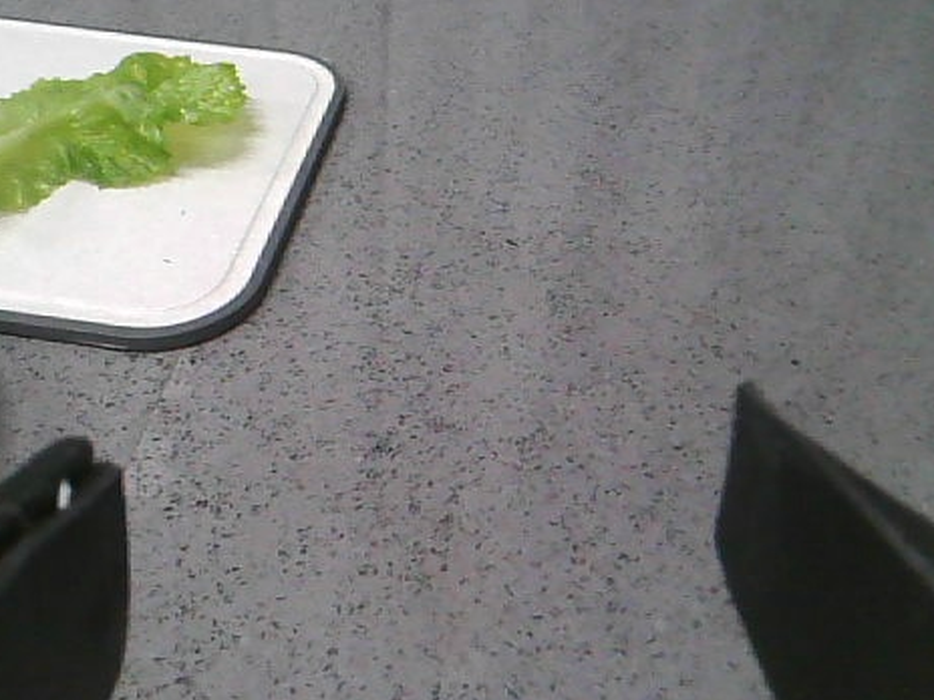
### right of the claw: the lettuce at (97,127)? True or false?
false

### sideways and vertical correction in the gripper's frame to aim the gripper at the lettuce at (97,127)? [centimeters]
14.7 cm left and 4.8 cm down

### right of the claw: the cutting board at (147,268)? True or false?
false

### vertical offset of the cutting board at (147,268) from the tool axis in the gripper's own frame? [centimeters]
8.8 cm down

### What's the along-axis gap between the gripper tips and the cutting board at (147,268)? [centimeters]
28.0 cm

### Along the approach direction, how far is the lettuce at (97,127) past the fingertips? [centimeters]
35.6 cm

